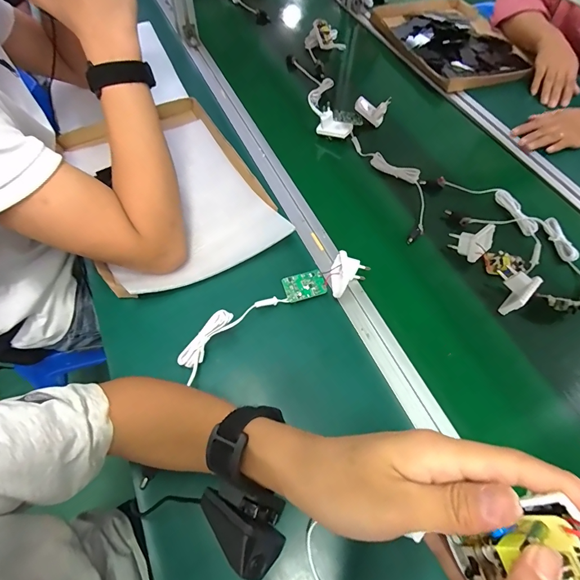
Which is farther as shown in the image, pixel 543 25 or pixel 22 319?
pixel 543 25

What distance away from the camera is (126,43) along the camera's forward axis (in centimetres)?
38.3

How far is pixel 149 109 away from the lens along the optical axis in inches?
16.38

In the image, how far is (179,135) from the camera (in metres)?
0.644

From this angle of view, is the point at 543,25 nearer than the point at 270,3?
Yes

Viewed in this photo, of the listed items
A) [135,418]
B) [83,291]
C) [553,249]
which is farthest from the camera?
[83,291]

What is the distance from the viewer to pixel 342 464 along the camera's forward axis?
0.184 m

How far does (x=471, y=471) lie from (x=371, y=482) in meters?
0.047

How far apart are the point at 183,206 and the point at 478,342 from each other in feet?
1.535

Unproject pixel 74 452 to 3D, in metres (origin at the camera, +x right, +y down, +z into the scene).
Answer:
(-0.174, 0.131, 0.288)

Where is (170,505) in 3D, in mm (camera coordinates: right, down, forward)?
(-122, 221, 367)

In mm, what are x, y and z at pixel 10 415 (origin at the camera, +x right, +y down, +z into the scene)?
(-202, 91, 259)

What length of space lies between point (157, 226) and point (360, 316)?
0.278 metres

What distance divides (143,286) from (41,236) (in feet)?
0.395

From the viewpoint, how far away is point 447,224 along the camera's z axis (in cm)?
57.7

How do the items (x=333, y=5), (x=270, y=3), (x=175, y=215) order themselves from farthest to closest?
(x=270, y=3)
(x=333, y=5)
(x=175, y=215)

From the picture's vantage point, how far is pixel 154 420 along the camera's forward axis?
0.290 meters

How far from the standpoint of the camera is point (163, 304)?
1.611 feet

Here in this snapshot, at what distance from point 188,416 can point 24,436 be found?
0.374ft

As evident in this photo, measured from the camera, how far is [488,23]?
93.2cm

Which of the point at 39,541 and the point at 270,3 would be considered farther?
the point at 270,3

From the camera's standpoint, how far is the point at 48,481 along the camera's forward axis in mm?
263

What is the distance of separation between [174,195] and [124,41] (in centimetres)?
16.3
